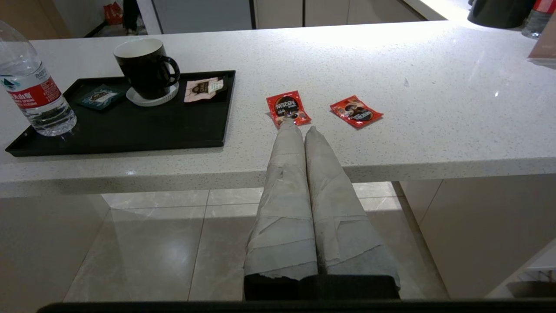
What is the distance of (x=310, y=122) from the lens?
1.660 feet

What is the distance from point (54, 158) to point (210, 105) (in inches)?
10.82

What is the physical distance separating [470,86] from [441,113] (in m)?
0.14

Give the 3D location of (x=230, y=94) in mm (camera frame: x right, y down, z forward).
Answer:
(-101, -124, 553)

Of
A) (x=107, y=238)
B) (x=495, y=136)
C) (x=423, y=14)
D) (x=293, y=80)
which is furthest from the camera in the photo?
(x=107, y=238)

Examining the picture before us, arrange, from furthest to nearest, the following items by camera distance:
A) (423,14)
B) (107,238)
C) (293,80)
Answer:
(107,238), (423,14), (293,80)

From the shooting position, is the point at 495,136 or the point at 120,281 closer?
the point at 495,136

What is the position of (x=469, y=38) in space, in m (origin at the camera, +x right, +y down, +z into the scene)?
(0.512, -0.324, 0.761)

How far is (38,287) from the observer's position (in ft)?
3.32

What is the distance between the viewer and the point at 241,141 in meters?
0.47

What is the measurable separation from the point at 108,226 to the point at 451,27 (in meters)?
1.62

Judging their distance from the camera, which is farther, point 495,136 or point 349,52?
point 349,52

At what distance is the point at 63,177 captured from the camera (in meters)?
0.42

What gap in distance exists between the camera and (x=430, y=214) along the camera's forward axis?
117.3 centimetres

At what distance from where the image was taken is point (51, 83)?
45.9 centimetres

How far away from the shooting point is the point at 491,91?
1.845ft

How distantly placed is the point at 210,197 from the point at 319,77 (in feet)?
3.38

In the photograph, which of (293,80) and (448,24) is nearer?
(293,80)

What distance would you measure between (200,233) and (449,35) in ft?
4.02

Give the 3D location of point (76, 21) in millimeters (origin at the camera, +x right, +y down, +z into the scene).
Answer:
(-2300, -1515, 3105)

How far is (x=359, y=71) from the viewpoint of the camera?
63.7 cm

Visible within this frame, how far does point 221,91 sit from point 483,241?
35.67 inches

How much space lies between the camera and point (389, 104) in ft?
1.76
